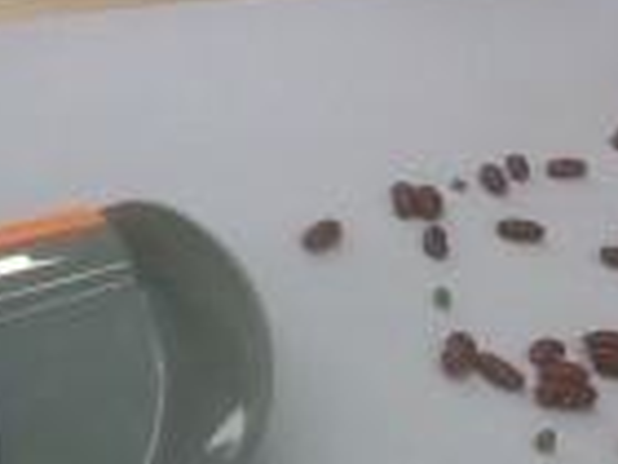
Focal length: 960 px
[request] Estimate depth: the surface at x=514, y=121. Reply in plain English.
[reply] I'd estimate 38.9cm.
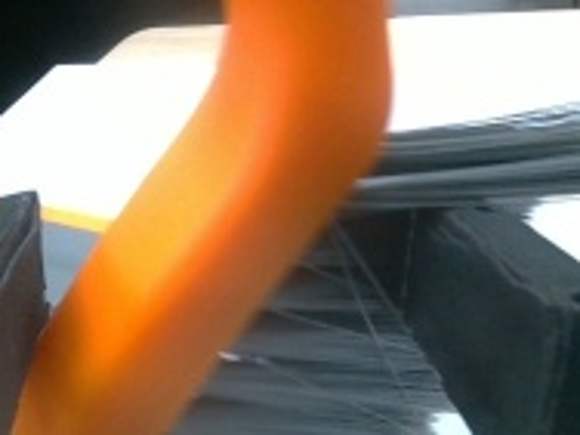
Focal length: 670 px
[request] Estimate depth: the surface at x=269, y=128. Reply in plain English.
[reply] I'd estimate 7.7cm.
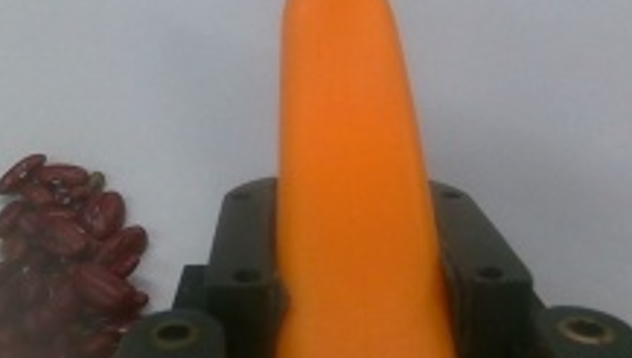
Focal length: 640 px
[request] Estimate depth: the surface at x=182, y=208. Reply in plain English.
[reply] I'd estimate 17.6cm.
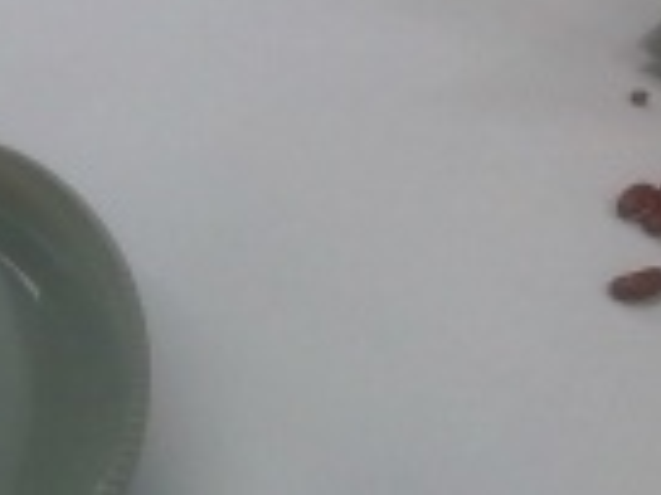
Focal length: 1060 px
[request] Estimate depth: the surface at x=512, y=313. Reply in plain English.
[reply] I'd estimate 25.0cm.
